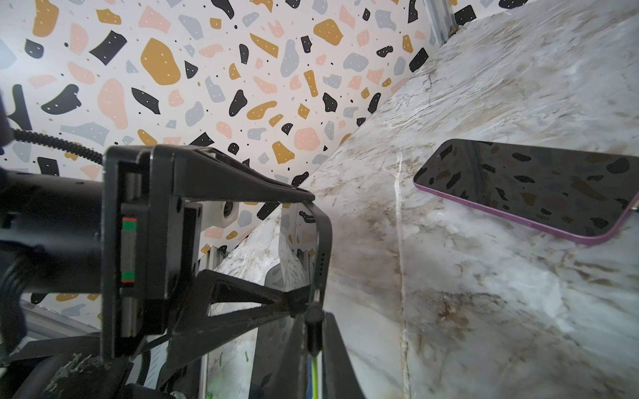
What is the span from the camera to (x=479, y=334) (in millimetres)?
145

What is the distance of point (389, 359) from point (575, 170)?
0.19m

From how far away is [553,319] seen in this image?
0.13 m

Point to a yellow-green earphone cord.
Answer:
[314, 373]

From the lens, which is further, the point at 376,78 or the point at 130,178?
the point at 376,78

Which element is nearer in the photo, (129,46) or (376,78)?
(129,46)

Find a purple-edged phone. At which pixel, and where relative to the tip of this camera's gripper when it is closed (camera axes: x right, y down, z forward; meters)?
(536,193), offset (0.169, -0.054, 0.076)

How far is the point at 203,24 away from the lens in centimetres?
39.3

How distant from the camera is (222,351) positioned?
0.907 ft

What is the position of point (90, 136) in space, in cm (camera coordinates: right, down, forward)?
(-38.7, -9.9, 38.5)

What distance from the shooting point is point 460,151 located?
241mm

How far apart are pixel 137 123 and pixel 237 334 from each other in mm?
433

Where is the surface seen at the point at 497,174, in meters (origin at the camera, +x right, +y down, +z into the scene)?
(0.163, -0.020, 0.200)

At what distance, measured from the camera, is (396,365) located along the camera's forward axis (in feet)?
0.52

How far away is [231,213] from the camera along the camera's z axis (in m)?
0.23

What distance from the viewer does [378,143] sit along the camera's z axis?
0.37m

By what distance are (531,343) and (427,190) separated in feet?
0.46

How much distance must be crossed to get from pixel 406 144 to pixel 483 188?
14.1cm

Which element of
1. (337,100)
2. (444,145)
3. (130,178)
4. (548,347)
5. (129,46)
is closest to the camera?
(130,178)
